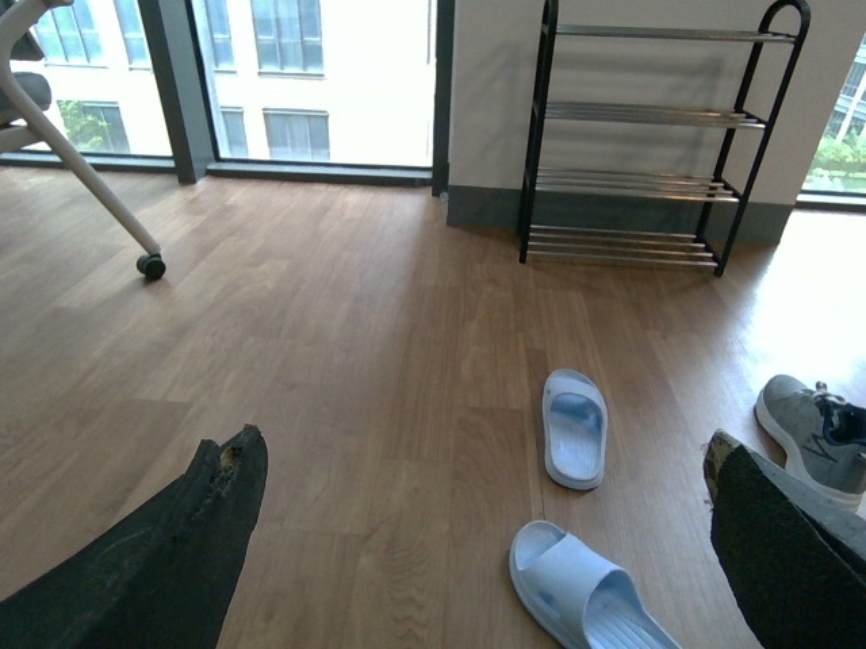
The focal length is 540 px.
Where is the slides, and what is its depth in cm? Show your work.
Location: (575, 427)
Endpoints: (544, 429), (606, 429)
Size in pixels = 606 − 544 = 62 px
Actual size ≈ 9.2 cm
Distance from the camera = focal length × actual size / size in pixels = 540 × 9.2 / 62 = 80.1 cm
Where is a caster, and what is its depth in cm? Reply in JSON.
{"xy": [150, 265], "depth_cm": 122.9}
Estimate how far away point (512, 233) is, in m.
1.50
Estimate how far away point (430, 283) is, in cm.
123.7
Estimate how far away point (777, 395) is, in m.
0.83
